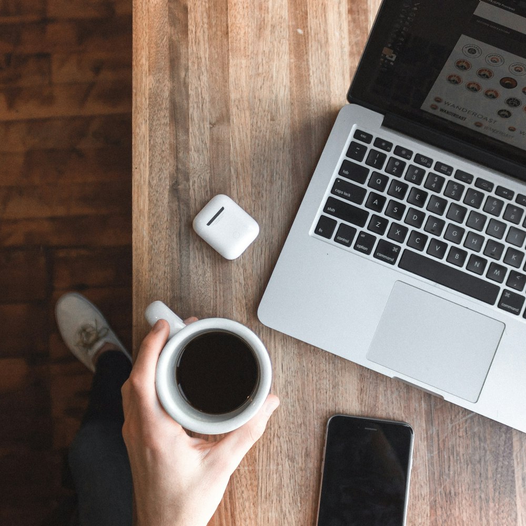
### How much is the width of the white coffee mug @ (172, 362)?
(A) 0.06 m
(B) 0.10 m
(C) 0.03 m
(B)

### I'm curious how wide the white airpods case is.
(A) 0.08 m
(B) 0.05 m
(B)

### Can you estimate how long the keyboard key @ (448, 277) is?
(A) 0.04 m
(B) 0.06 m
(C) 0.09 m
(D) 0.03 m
(C)

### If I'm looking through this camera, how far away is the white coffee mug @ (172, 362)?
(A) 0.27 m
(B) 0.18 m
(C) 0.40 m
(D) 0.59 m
(D)

